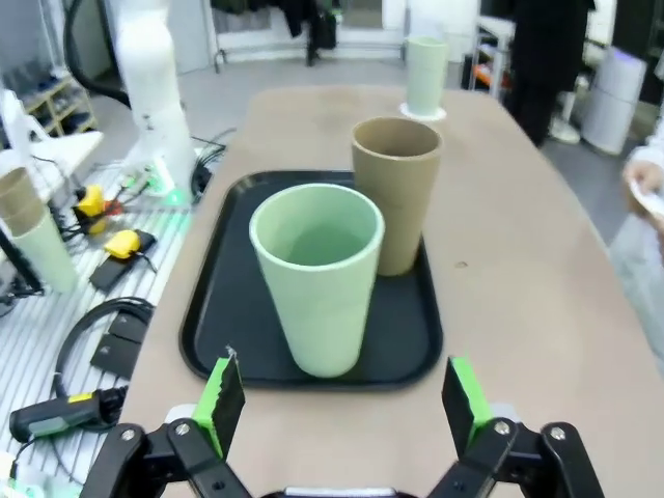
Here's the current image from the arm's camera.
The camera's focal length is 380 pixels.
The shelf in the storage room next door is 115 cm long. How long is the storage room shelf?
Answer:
115 cm
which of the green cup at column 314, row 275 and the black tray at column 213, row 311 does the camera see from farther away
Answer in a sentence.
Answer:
The black tray is further away.
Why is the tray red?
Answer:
The tray is black, not red.
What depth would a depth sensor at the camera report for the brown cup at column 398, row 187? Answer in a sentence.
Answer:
It's 32.4 centimetres away.
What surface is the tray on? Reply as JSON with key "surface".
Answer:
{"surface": "light brown table"}
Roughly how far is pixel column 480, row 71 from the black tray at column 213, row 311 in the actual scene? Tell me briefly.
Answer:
316.0 centimetres
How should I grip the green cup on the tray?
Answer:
Gently, around its sides
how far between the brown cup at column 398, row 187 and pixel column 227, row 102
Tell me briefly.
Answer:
About 299.5 centimetres.
